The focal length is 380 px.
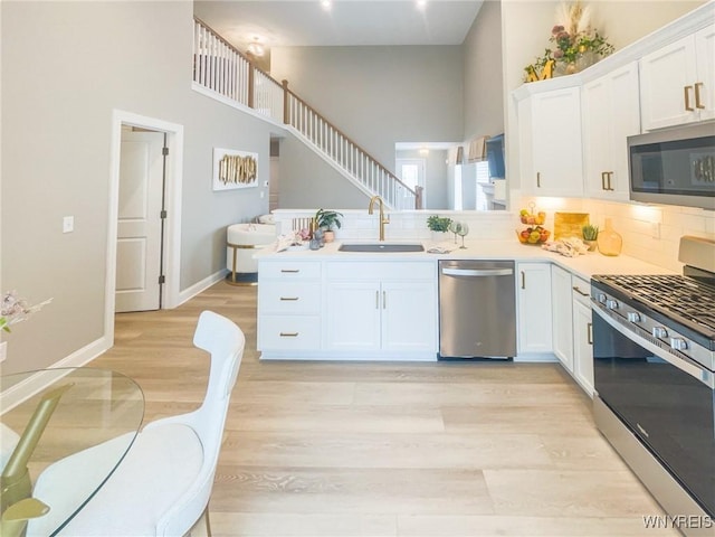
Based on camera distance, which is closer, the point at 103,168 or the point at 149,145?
the point at 103,168

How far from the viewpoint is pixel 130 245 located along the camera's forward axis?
4.55 m

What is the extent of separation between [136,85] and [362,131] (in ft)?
18.6

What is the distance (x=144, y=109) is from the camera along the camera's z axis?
3920 mm

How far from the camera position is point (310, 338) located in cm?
322

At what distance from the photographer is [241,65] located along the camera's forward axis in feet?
21.5

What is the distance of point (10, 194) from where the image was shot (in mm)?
2459

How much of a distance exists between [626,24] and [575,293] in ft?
7.33

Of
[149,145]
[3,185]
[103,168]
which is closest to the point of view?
[3,185]

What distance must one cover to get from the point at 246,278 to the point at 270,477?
14.9ft

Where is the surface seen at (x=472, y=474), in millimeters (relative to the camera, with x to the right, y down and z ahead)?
(575, 1035, 1903)

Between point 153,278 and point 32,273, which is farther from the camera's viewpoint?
point 153,278

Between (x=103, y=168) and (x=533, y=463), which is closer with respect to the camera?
(x=533, y=463)

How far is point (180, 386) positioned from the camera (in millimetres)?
2836

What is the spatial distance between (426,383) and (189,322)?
110 inches

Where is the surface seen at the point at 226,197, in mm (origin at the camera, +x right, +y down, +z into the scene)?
(-2102, -1136, 6070)

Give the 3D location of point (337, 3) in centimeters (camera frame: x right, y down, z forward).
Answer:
(-34, -455, 653)

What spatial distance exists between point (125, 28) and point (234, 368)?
390cm

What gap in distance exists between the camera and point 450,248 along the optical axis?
333 centimetres

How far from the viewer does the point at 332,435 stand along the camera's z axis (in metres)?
2.24

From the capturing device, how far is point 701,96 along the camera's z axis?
6.08ft

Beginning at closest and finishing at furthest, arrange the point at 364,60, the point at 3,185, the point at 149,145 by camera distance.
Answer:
the point at 3,185 < the point at 149,145 < the point at 364,60

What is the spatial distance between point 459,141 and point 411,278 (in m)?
6.30
